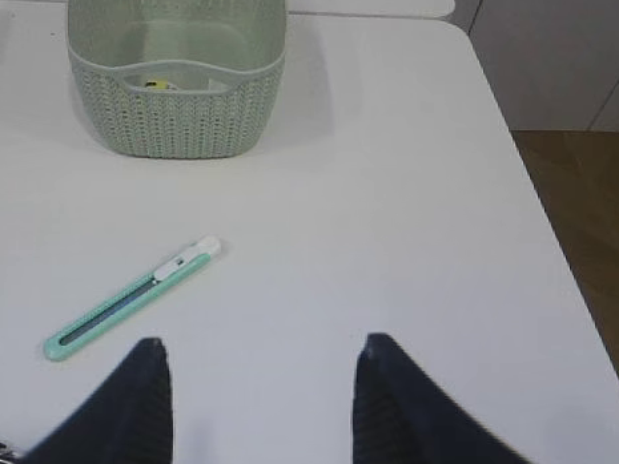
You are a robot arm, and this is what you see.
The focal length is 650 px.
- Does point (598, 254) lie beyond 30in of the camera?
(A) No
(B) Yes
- (B)
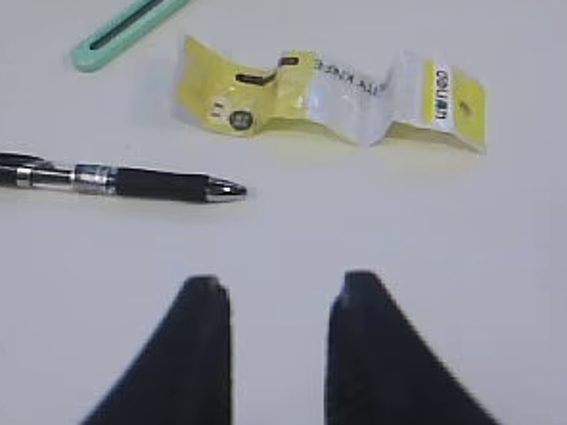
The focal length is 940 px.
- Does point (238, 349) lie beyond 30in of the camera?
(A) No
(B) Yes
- (A)
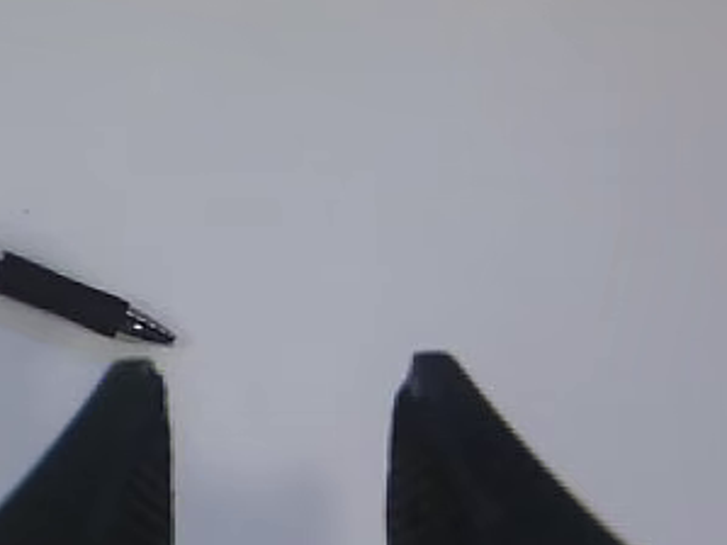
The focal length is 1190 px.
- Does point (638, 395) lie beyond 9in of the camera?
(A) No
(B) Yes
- (B)
